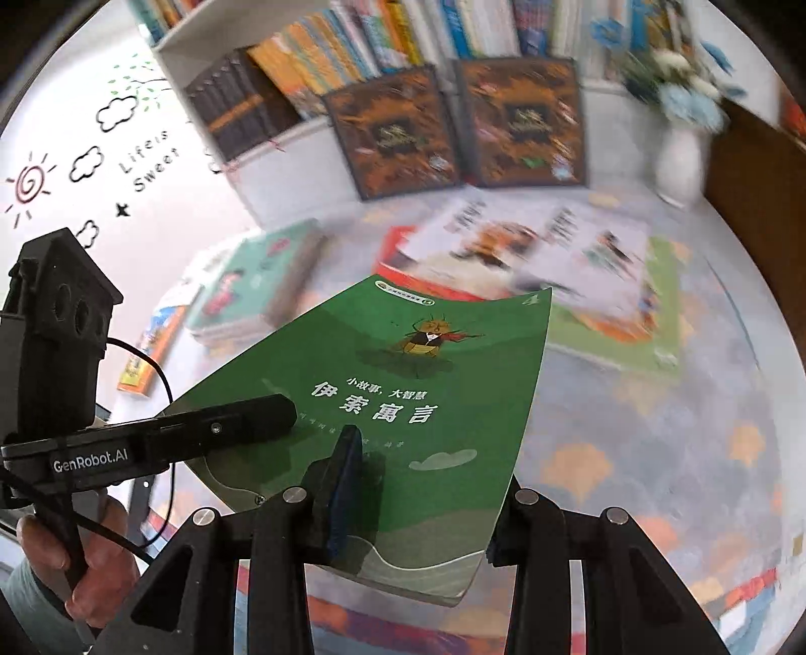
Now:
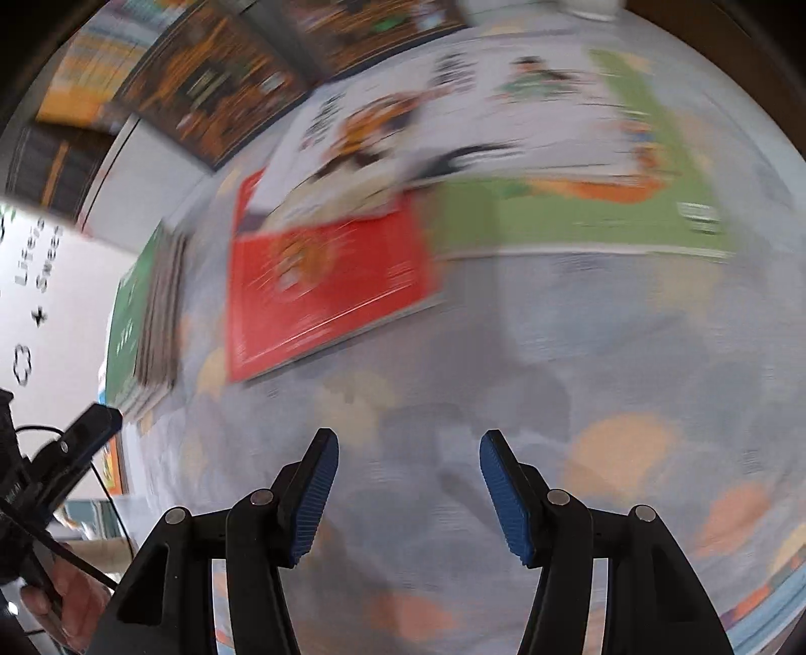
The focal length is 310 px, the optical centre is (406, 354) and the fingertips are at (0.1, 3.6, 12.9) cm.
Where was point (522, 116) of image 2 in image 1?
[588, 276]
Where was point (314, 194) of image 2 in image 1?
[452, 268]
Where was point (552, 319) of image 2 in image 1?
[560, 385]
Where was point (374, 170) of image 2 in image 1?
[496, 271]
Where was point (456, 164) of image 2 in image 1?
[544, 289]
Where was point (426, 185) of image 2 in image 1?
[523, 294]
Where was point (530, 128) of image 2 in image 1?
[589, 285]
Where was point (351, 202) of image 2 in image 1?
[476, 286]
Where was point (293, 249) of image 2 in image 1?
[428, 295]
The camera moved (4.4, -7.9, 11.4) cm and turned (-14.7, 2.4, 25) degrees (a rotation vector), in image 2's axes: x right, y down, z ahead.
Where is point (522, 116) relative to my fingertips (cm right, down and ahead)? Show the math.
Same point in image 1: (588, 276)
Lens distortion: too large to triangulate
Estimated depth ≈ 15.0 cm
Right of the camera ≈ 7.7 cm
Down from the camera ≈ -15.8 cm
Offset = (right, down, depth) - fingertips = (7.7, -15.8, 15.0) - (0.1, 3.6, 12.9) = (7.6, -19.4, 2.1) cm
Would closing now pinch that exact spot? no
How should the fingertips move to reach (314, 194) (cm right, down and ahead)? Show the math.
Same point in image 1: (452, 268)
Lens distortion: too large to triangulate
Estimated depth ≈ 21.1 cm
Right of the camera ≈ -7.2 cm
Down from the camera ≈ -12.5 cm
Offset = (right, down, depth) - fingertips = (-7.2, -12.5, 21.1) - (0.1, 3.6, 12.9) = (-7.3, -16.1, 8.2) cm
Would closing now pinch that exact spot? no
